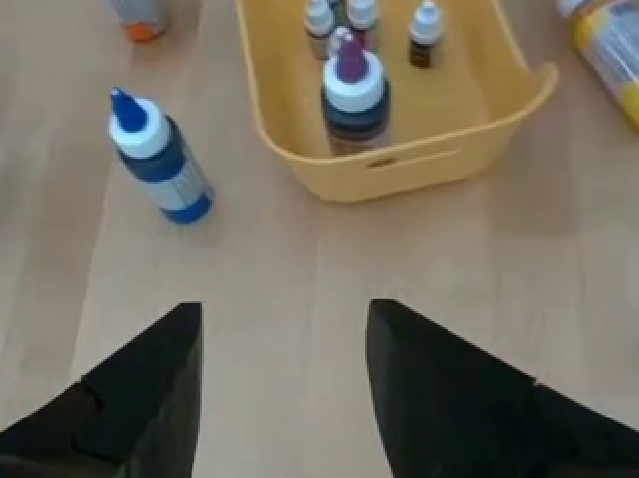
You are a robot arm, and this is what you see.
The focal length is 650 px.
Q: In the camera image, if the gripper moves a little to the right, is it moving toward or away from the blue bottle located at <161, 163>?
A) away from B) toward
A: A) away from
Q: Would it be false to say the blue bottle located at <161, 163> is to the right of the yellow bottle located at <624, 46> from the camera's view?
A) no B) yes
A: B) yes
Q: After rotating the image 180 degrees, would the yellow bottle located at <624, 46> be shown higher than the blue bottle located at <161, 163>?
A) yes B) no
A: B) no
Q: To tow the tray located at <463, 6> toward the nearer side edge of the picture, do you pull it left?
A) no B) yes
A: A) no
